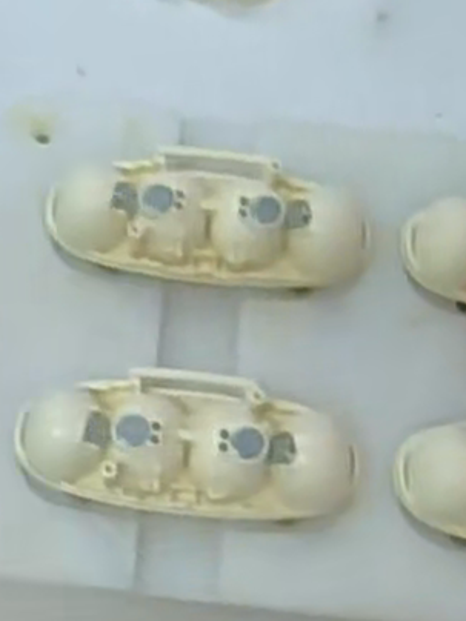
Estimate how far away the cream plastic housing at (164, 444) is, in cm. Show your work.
Endpoints: (15, 424), (358, 465)
Real size ≈ 6.5 cm
Size in pixels = √((358 − 15)² + (465 − 424)²) = 345 px
Focal length ≈ 1150 px
Depth = focal length × real size ÷ size in pixels = 1150 × 6.5 ÷ 345 = 21.7 cm
